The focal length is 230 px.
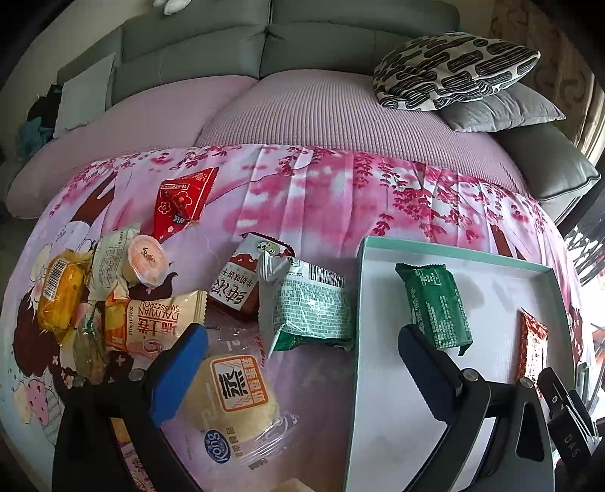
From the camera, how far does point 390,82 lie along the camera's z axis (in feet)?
1.197

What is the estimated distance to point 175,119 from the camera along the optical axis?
1.341 feet

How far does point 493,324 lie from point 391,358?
0.122 meters

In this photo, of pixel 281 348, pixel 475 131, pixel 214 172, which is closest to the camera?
pixel 281 348

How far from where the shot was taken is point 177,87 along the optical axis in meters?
0.545

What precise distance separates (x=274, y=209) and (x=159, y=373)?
0.191m

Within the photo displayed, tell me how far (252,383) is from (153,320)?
0.269 ft

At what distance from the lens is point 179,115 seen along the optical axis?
418 millimetres

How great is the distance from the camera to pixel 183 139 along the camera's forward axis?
37.6 cm

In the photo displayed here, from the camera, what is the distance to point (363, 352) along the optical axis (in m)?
0.157

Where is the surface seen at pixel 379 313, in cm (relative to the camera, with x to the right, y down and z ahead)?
(6.1, 4.2, 17.4)

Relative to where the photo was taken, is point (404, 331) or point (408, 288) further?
point (408, 288)

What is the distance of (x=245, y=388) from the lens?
0.346 ft

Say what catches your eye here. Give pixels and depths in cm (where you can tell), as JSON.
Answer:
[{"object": "red triangular packet", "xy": [182, 201], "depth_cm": 17.9}, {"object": "jelly cup", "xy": [146, 261], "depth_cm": 17.0}, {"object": "green-white packet", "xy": [310, 307], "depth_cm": 14.1}, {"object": "teal-rimmed white tray", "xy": [362, 303]}, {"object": "brown-white packet", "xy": [246, 280], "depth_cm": 16.5}, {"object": "green packet", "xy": [435, 307], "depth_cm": 14.8}]

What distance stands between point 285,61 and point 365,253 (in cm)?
81.1

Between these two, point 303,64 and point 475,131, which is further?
point 303,64

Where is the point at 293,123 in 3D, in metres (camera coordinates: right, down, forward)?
(-0.014, -0.229, 0.339)

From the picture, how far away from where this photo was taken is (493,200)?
10.38 inches
